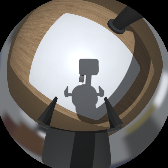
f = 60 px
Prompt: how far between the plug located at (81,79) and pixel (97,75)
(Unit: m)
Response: About 0.065 m, straight-line.

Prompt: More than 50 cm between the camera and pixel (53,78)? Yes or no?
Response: no

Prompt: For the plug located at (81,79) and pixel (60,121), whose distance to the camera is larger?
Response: pixel (60,121)

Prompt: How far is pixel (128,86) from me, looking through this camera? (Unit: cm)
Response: I'd estimate 23.7 cm.

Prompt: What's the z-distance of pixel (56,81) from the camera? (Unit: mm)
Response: I'd say 225 mm.

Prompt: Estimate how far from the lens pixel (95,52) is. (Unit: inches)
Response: Pixel (95,52) sits about 7.3 in away.

